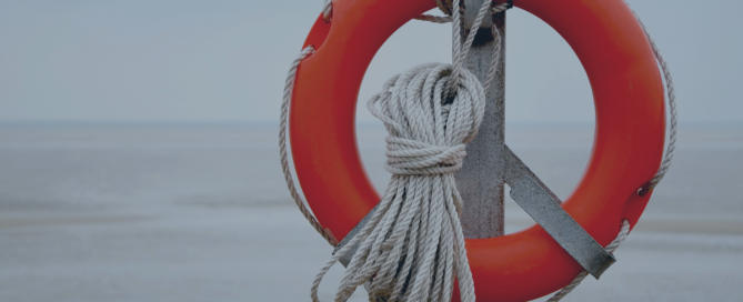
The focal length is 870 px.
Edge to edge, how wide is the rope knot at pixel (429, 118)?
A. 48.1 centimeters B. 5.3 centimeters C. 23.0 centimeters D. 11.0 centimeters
C.

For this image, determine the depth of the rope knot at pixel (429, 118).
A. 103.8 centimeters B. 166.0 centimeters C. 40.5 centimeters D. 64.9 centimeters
B.

